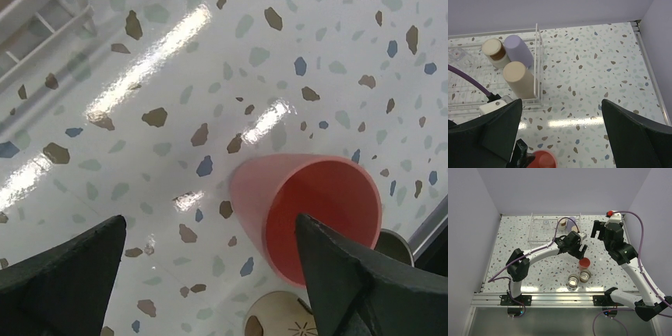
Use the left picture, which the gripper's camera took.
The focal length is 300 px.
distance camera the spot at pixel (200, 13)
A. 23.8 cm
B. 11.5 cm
A
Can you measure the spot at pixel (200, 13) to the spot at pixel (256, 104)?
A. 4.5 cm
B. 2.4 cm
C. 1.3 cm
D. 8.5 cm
D
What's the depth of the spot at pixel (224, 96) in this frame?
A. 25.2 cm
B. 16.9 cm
A
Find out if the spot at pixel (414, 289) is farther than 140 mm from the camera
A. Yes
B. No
B
